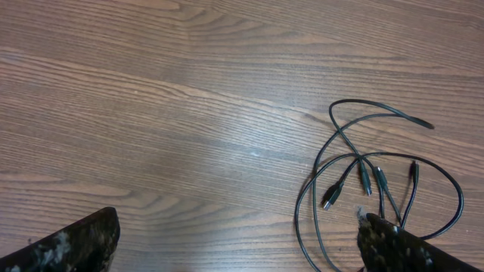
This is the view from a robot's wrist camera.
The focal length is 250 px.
Q: fingertips to the small plug @ [333, 191], forward component along the tool axis only?
A: 224 millimeters.
Q: How far left/right must the TCP travel to sit in line with the small plug @ [333, 191]?
A: Right 137 millimeters.
